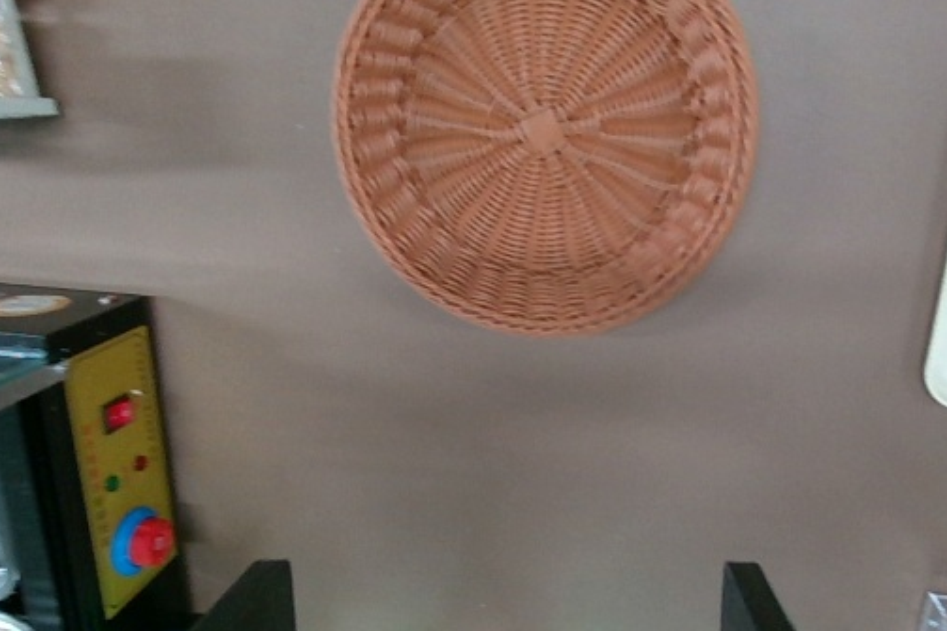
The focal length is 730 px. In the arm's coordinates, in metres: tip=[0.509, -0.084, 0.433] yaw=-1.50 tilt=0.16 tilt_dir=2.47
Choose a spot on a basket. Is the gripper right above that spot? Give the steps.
Basket: pixel (545, 102)
Where the gripper would land: (608, 254)
Error right in the picture ≈ -0.046 m
Error up in the picture ≈ 0.113 m
Picture right, in the arm's axes = (cos(yaw), sin(yaw)) = (cos(-1.50), sin(-1.50)) = (0.071, -0.997)
Picture up, in the arm's axes = (-sin(yaw), cos(yaw)) = (0.997, 0.071)
Move = error right × picture right + error up × picture up = -0.046 × (0.071, -0.997) + 0.113 × (0.997, 0.071) = (0.109, 0.054) m
New position = tip + move = (0.509, -0.084) + (0.109, 0.054) = (0.618, -0.030) m
Length of the move = √(0.109² + 0.054²) = 0.122 m
Lined up (within 0.02 m)? 0.122 ≥ 0.02, so no
